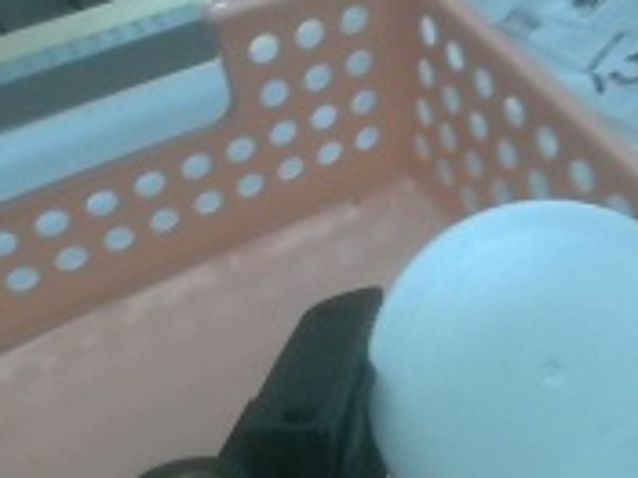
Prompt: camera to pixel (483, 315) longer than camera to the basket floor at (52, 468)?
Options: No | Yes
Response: No

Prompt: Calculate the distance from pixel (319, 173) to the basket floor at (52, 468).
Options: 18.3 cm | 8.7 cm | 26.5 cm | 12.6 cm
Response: 12.6 cm

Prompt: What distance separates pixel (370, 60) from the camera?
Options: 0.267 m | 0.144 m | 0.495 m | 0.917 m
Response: 0.267 m

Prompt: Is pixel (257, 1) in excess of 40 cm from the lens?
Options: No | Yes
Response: No

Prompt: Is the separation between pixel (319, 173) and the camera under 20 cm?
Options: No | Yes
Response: No

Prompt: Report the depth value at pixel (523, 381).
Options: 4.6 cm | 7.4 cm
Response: 7.4 cm

